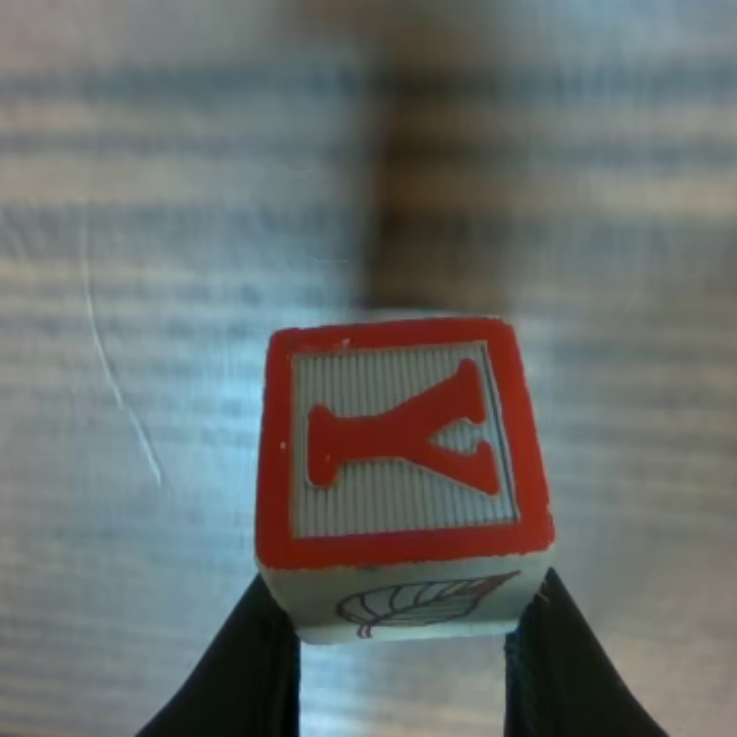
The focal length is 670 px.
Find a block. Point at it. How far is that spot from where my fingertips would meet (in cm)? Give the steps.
Where the fingertips would meet: at (387, 605), depth: about 9.5 cm
Block: at (402, 504), depth: about 6.6 cm
Ahead = object depth - fingertip depth = 6.6 - 9.5 = -2.9 cm
Right of the fingertips: about 0.2 cm
Down from the fingertips: about -2.0 cm
Total distance = sqrt(ahead^2 + right^2 + down^2) = sqrt((-2.9)^2 + 0.2^2 + (-2.0)^2) = 3.5 cm
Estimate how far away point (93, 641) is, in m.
0.160
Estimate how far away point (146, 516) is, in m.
0.141
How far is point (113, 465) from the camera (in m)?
0.136
